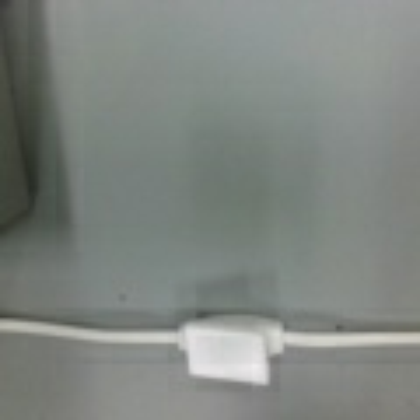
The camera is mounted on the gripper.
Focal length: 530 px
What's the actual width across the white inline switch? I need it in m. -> 0.034
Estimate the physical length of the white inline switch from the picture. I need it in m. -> 0.051
